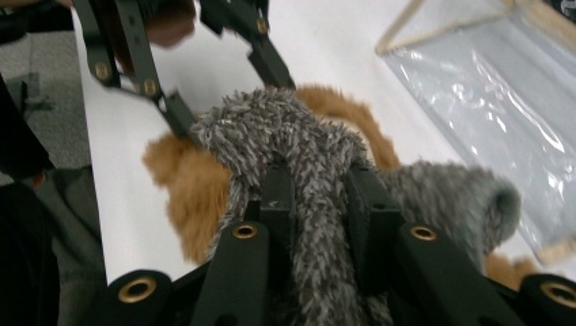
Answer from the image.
Query: Say the depth of the spot at (159, 212). [m]
Result: 0.231 m.
Query: How far does the spot at (110, 93) sit from the spot at (46, 163), in m?
Result: 0.285 m.
Query: So how far away from us is the spot at (280, 203) in this picture, in m?
Result: 0.074 m.
Query: which one is more distant the spot at (429, 245) or the spot at (46, 163)
Result: The spot at (46, 163).
Query: From where the camera sits, does the spot at (352, 163) lie nearer than the spot at (110, 93)? Reply YES or NO.
Result: YES.
Query: What's the z-distance of the spot at (25, 273) from the camera, in m?
Result: 0.272 m.
